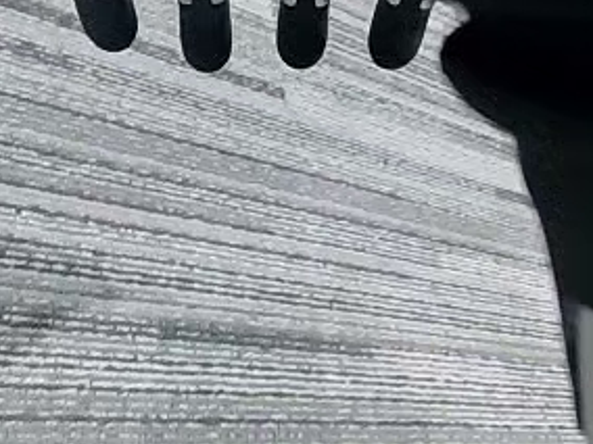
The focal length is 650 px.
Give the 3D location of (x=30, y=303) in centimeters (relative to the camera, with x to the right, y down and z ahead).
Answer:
(-13.0, 4.0, 31.2)

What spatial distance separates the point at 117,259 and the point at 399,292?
21.6cm

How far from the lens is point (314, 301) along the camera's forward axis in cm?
42.7

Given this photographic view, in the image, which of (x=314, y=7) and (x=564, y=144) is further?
(x=314, y=7)

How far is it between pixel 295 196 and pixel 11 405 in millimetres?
232

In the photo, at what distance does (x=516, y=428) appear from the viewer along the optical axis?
0.492 meters

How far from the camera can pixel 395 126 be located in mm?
558

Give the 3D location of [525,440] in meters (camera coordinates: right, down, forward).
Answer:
(0.162, 0.156, 0.493)

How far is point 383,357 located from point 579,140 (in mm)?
396

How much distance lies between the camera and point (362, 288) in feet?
1.507

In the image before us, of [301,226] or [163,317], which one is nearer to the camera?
[163,317]

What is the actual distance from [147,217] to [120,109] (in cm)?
7.3

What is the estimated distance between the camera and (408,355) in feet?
1.503

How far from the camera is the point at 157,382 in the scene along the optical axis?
336 millimetres

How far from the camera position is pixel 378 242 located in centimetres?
49.0

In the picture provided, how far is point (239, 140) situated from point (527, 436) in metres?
0.298

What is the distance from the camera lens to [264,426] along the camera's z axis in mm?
366

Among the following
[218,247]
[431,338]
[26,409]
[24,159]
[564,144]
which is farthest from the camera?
[431,338]

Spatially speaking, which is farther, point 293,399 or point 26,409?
point 293,399

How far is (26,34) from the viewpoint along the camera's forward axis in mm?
373

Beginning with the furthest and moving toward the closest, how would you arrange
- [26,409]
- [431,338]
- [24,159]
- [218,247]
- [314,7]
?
[431,338], [218,247], [24,159], [26,409], [314,7]

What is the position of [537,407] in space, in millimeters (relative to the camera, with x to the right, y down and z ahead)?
(180, 139, 518)

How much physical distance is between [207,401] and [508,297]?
11.87 inches
